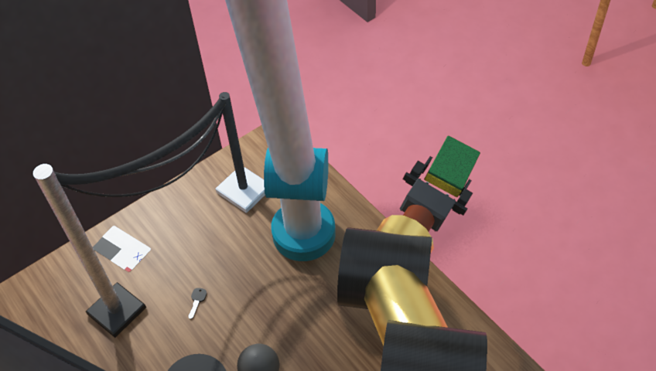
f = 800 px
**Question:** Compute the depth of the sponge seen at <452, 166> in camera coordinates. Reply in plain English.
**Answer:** 1.21 meters.

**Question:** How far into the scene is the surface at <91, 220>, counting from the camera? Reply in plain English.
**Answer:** Its depth is about 1.83 meters.

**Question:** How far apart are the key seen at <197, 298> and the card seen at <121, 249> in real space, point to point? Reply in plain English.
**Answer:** It's about 0.17 meters.

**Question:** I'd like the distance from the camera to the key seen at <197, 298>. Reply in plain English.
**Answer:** Somewhere near 1.27 meters.

